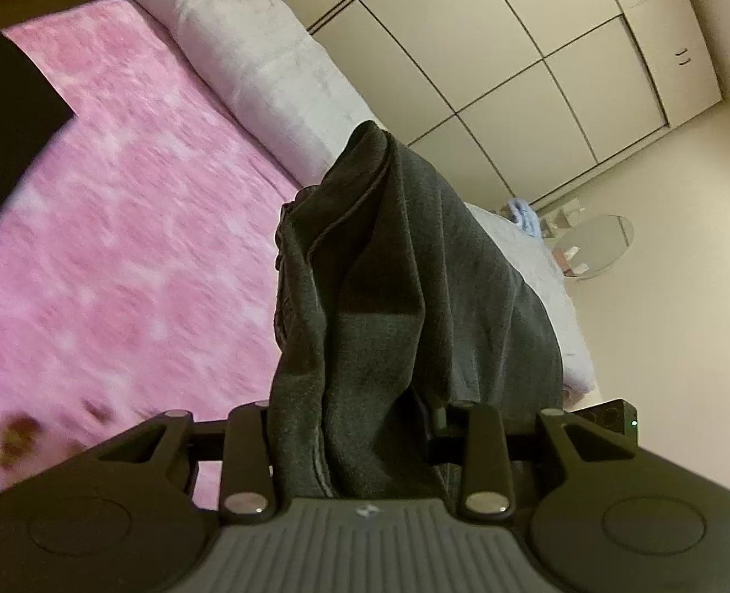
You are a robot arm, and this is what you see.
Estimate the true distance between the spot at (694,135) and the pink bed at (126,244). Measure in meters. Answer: 3.17 m
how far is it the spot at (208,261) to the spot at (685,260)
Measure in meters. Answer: 2.20 m
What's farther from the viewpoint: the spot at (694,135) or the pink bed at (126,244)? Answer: The spot at (694,135)
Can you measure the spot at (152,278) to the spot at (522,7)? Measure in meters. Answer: 2.21 m
